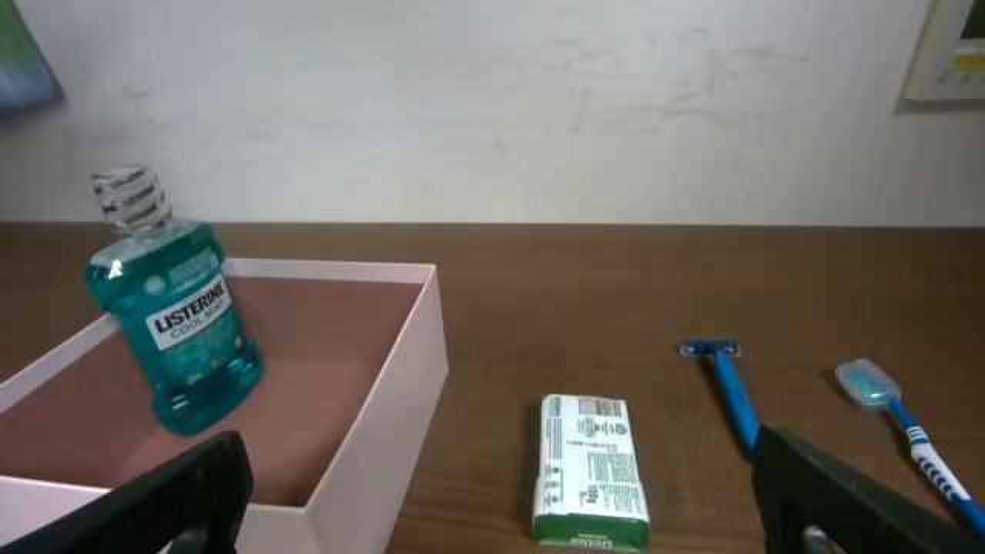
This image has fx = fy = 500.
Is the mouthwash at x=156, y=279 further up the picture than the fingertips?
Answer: Yep
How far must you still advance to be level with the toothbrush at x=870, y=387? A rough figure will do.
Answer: Approx. 196 mm
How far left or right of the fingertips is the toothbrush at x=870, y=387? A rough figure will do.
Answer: Right: 251 mm
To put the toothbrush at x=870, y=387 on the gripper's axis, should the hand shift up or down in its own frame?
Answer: Down
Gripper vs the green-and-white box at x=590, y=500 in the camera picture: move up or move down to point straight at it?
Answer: Down
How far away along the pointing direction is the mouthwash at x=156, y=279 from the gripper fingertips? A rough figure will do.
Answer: Approx. 185 mm
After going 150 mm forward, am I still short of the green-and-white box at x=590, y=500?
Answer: Nope
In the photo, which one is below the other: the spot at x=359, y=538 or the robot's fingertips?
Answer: The spot at x=359, y=538
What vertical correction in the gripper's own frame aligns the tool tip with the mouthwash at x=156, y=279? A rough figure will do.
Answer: Down: 49 mm
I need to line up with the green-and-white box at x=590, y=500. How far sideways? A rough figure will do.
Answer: Right: 50 mm
